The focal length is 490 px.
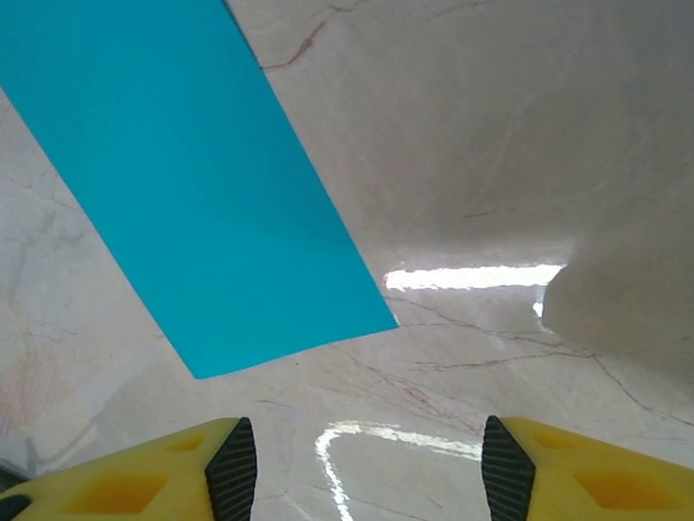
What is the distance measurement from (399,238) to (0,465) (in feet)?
1.710

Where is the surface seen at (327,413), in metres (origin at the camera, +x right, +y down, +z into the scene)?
(-0.006, 0.049, 0.158)

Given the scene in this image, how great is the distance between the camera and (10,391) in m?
0.337

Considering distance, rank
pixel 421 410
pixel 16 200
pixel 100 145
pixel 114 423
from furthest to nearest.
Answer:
pixel 114 423
pixel 16 200
pixel 100 145
pixel 421 410

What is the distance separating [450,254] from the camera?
108mm

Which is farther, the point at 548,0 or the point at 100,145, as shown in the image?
the point at 100,145

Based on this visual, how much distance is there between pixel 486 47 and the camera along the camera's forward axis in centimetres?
8.5

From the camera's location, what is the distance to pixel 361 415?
0.149 metres

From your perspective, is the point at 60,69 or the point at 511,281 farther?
the point at 60,69

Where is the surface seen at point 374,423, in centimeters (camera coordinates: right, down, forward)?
(0.8, 4.9, 14.7)

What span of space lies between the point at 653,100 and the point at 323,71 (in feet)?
0.207

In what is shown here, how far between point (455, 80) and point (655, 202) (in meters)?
0.041

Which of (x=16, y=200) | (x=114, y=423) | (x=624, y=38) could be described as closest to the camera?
(x=624, y=38)

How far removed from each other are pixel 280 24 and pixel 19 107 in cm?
12.4

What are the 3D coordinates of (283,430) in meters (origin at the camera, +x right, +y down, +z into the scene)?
(-0.023, 0.061, 0.176)

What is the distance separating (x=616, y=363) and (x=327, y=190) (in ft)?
0.242

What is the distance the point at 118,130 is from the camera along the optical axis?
0.150 metres

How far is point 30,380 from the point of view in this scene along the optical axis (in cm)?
30.3

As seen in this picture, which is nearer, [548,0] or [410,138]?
[548,0]

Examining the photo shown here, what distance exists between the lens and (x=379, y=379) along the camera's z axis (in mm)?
138

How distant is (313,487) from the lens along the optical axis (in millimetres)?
183

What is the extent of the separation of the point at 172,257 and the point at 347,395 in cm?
7.4

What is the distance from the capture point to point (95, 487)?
6.8 centimetres
